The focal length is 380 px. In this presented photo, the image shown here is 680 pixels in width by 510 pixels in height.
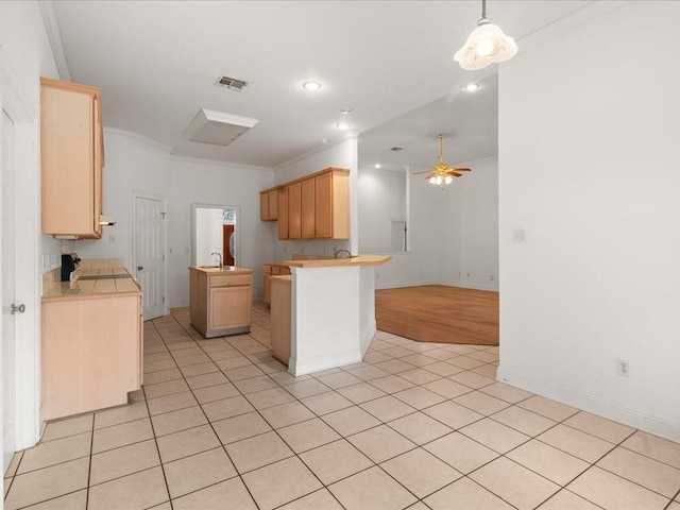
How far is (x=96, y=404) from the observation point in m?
2.77

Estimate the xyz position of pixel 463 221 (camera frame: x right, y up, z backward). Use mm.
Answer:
(3112, 842, -9516)

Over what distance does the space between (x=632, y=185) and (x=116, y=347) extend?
3.81 metres

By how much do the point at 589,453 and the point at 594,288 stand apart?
3.64 ft

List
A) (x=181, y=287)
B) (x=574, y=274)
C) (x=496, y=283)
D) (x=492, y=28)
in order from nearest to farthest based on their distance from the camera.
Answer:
(x=492, y=28)
(x=574, y=274)
(x=181, y=287)
(x=496, y=283)

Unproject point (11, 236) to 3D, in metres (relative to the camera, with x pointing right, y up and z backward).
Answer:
(-1.91, 0.11, -2.20)

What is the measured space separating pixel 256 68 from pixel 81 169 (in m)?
1.85

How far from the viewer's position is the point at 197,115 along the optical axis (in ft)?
16.0

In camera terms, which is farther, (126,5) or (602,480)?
(126,5)

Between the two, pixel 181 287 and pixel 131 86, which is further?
pixel 181 287

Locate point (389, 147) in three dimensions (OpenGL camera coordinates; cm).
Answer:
(96, 210, -738)

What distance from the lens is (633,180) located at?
2.51m

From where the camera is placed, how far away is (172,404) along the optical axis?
2.90 metres

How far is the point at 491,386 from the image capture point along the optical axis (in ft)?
10.6

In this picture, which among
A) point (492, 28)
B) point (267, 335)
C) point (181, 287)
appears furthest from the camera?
point (181, 287)

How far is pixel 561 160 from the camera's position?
2883mm

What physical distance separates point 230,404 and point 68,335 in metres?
1.24

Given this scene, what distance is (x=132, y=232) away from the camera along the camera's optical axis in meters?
5.75

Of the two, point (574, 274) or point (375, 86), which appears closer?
point (574, 274)

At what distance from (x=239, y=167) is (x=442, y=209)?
532 centimetres

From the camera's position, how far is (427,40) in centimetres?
313

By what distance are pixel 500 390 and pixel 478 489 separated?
1.40 meters

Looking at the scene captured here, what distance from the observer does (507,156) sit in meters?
3.24
